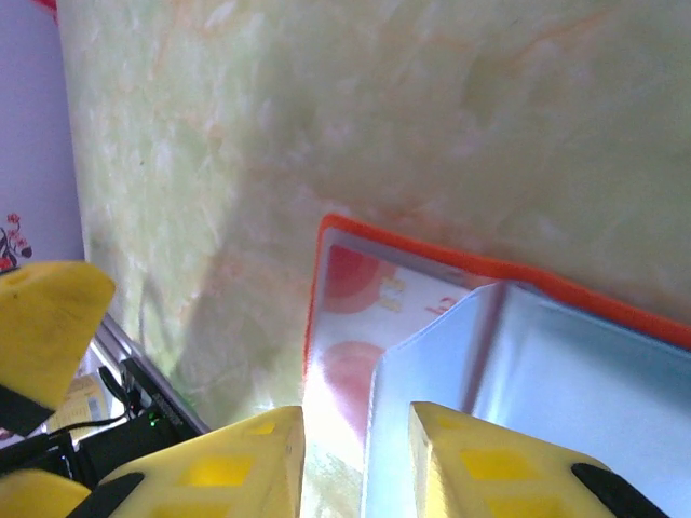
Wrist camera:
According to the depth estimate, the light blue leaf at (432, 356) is 0.13 meters from the camera.
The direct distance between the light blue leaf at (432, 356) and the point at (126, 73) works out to 0.31 meters.
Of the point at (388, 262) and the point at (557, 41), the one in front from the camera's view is the point at (557, 41).
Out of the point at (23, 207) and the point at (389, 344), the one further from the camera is the point at (23, 207).
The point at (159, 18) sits 0.26 meters from the camera.
